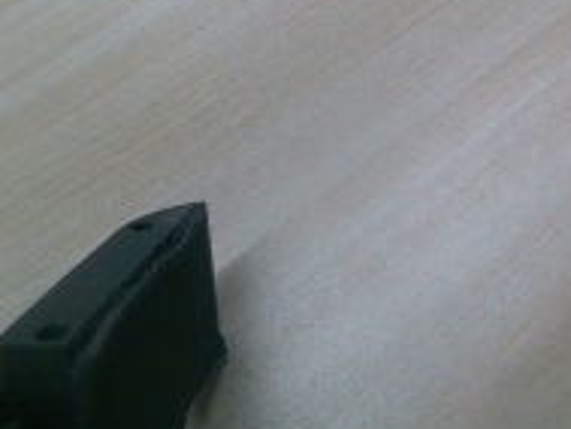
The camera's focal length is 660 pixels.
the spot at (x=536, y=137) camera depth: 12 centimeters.
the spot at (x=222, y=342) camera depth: 11 centimeters.
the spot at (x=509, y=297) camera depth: 10 centimeters.
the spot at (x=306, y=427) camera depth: 10 centimeters.
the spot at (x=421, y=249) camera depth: 11 centimeters.
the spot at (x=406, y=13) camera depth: 13 centimeters.
